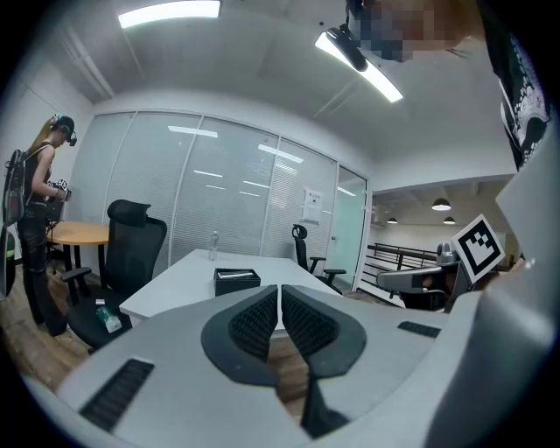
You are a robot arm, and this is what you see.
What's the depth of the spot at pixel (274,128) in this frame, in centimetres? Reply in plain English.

The spot at pixel (274,128) appears at a camera distance of 168.3 cm.

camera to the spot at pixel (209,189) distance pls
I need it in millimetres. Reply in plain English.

The camera sees the spot at pixel (209,189) at a depth of 1423 mm.

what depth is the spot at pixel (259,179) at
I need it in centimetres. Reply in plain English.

In camera coordinates, the spot at pixel (259,179) has a depth of 162.3 cm.

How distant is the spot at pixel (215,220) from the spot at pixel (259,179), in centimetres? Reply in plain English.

The vector from the spot at pixel (259,179) to the spot at pixel (215,220) has a length of 74.0 cm.

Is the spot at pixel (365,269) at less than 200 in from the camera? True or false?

True

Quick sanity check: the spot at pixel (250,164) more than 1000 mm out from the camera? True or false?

True

